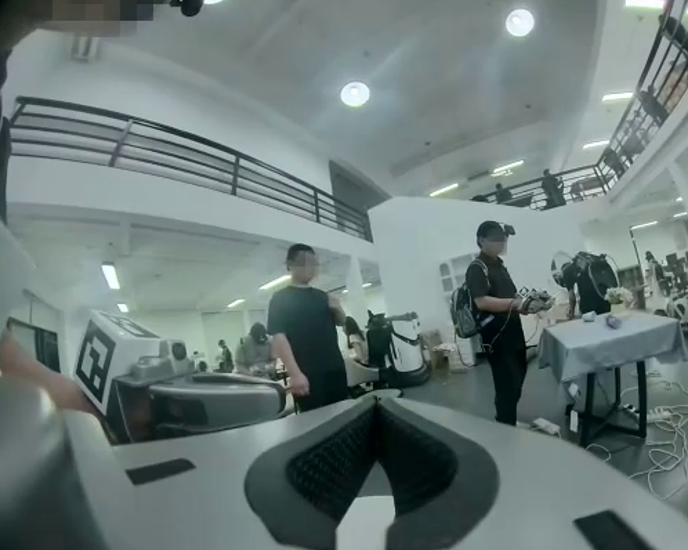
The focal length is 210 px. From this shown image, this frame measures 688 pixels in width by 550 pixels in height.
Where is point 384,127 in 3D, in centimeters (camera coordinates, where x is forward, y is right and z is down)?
(498.2, 98.2, -400.4)

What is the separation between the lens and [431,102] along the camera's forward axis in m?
4.315

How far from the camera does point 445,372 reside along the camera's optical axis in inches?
128.45

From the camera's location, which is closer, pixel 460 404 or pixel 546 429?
pixel 546 429

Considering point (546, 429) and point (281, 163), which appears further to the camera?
point (281, 163)

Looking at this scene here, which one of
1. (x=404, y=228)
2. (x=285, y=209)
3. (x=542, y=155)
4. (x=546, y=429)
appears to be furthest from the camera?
(x=542, y=155)

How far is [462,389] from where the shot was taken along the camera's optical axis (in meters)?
2.368

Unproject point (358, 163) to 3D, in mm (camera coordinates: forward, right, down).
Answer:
(5886, 364, -3330)

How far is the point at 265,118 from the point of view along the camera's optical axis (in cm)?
389.8

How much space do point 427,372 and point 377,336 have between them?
4.728 ft

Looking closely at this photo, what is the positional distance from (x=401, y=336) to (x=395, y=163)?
5.678 meters

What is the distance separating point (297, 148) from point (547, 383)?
6090mm

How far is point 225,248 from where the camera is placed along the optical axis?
3.470m

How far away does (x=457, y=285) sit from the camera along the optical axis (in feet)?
11.752

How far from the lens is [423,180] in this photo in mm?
7196

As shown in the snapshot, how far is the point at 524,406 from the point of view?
53.48 inches

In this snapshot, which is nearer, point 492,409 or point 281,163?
point 492,409

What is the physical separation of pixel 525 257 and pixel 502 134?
204.88 inches

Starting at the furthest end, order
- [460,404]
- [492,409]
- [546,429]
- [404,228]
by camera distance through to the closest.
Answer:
[404,228]
[460,404]
[492,409]
[546,429]

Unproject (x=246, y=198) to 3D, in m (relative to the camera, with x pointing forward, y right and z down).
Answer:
(3.112, -1.533, -1.200)

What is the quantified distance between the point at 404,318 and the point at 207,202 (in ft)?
11.007

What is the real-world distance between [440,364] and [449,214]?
299.2 cm

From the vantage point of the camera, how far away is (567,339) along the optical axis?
2.553 feet
